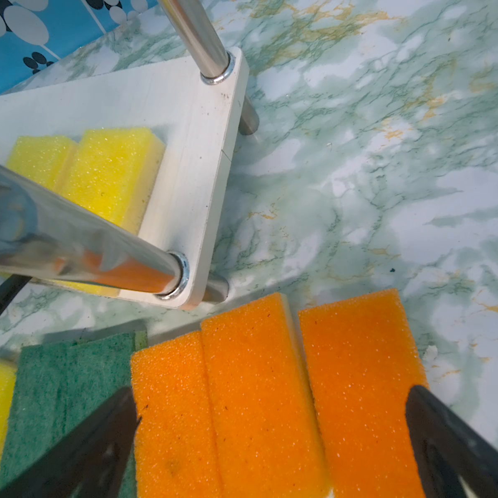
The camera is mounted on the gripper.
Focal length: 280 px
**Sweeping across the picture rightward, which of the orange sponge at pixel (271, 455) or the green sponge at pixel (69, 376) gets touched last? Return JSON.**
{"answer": "the orange sponge"}

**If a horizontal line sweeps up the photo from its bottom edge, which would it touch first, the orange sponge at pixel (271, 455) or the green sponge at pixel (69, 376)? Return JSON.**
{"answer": "the orange sponge"}

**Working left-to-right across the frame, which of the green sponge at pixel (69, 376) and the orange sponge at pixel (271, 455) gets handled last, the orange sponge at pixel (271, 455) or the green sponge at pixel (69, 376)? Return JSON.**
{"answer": "the orange sponge"}

